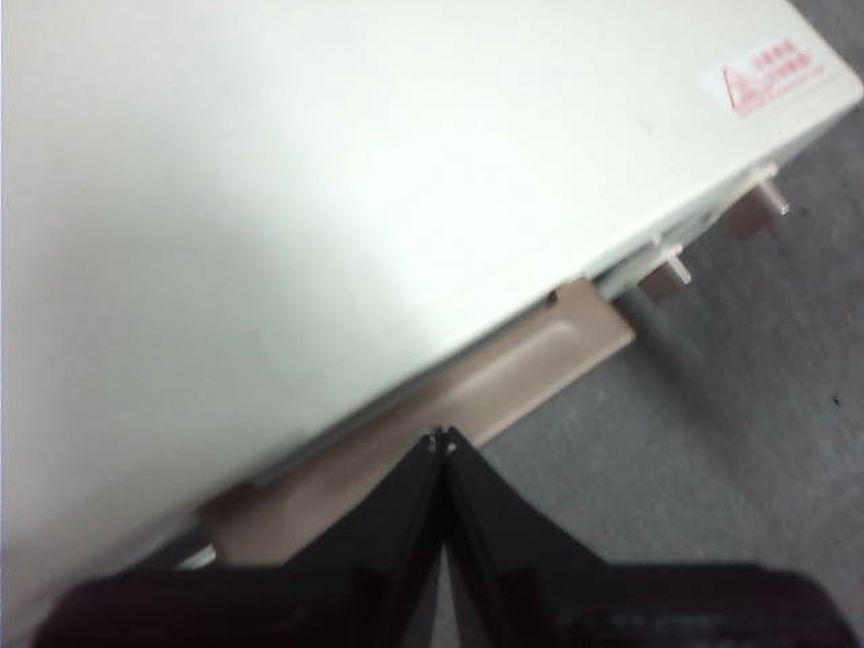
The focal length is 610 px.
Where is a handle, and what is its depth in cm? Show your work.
Location: (539, 371)
Opposite edges: (218, 554), (613, 309)
Size in the image = sqrt((613 - 218)^2 + (554 - 309)^2) = 465 px
Physical size: about 13.4 cm
Distance = focal length * physical size / size in the image = 610 * 13.4 / 465 = 17.6 cm
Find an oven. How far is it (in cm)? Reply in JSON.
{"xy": [338, 201], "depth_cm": 18.0}
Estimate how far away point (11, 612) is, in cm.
13.8
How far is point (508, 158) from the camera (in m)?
0.196
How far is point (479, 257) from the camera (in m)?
0.183
